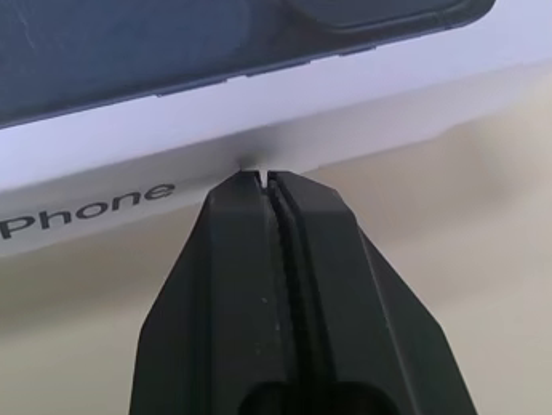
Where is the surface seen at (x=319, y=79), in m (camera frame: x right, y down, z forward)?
(0.006, -0.019, 0.093)

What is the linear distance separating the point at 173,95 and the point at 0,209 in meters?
0.029

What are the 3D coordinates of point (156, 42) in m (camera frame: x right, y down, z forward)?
(-0.017, -0.024, 0.089)

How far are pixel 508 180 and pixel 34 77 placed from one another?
0.336 ft

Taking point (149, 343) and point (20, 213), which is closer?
point (149, 343)

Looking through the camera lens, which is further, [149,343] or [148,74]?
[148,74]

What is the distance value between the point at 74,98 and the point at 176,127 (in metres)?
0.015

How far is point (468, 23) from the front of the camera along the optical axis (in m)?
0.102

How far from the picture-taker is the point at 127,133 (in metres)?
0.084

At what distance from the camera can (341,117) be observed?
0.098m

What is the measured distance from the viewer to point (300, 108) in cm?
9.1

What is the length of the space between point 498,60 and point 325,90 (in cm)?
3.0

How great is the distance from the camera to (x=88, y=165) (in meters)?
0.082

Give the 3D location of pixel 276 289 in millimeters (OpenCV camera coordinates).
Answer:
(0, 9, 69)

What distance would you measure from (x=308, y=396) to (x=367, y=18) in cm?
6.0

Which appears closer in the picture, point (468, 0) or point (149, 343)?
point (149, 343)

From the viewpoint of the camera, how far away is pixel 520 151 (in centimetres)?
14.6

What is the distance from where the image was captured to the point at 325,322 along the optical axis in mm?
65

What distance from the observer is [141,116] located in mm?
86

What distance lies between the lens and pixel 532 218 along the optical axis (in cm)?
14.1

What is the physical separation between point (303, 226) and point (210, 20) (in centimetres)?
3.6
